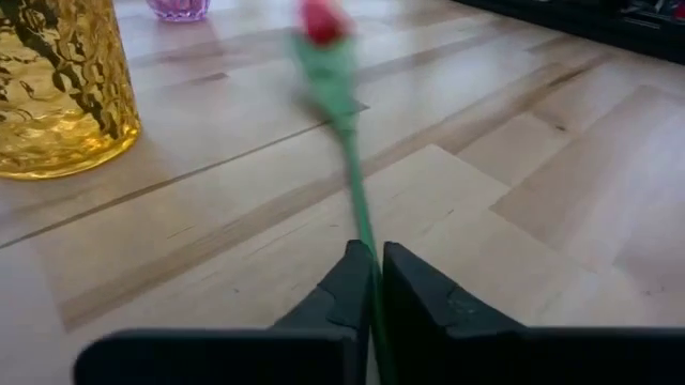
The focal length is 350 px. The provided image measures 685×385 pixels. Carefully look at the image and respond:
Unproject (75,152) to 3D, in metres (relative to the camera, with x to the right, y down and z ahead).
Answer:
(-0.105, -0.017, 0.133)

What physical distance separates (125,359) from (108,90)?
0.453 ft

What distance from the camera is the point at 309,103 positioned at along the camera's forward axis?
0.194 meters

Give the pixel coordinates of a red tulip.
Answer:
(322, 22)

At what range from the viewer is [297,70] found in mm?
229

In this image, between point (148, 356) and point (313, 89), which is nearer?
point (148, 356)

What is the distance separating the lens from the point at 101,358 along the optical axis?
35 mm

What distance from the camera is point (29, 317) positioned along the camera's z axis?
3.50 inches

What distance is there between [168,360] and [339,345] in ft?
0.058

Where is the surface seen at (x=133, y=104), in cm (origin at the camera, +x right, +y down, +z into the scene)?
(-9.3, -4.0, 15.1)

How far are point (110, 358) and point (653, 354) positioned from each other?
0.181 feet

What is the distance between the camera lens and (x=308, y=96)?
0.200 m

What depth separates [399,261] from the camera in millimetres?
90

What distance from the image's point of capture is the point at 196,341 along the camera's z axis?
3.5 cm

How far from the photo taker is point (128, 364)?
0.115 ft

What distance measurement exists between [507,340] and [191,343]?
0.111ft
